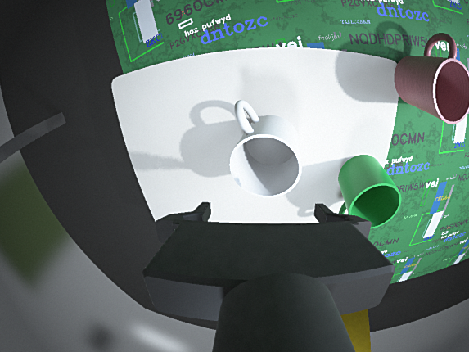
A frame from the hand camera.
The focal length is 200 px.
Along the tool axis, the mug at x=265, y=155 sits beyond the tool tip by 142 mm.
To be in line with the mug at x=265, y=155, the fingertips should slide 10 mm to the right.
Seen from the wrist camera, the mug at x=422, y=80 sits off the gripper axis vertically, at 131 mm up.
